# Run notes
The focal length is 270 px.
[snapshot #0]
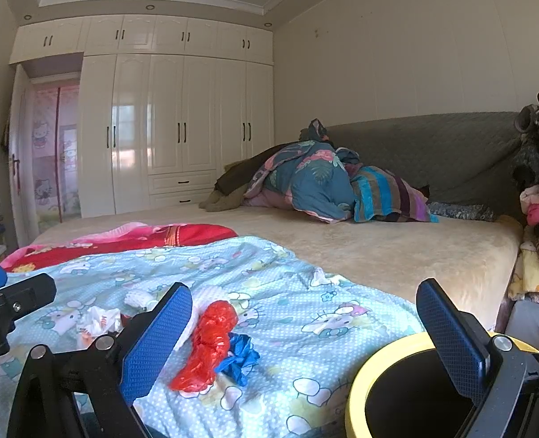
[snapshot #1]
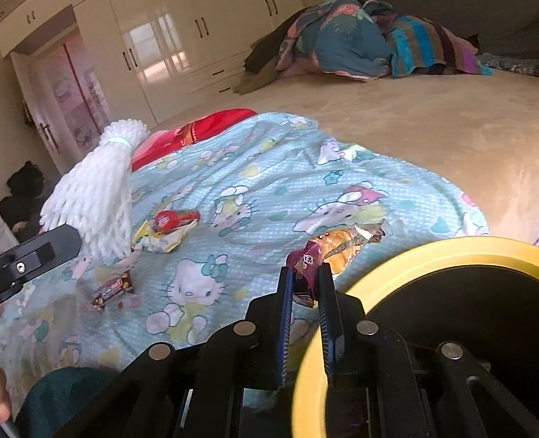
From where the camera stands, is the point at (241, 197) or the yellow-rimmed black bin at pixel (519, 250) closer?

yellow-rimmed black bin at pixel (519, 250)

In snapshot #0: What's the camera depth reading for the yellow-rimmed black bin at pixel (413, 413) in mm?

212

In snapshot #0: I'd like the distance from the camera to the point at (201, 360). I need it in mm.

284

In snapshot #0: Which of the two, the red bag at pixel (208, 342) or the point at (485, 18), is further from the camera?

point at (485, 18)

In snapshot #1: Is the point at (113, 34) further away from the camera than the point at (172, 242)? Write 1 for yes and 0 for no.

1

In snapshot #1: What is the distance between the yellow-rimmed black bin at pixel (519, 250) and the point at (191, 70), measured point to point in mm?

2950

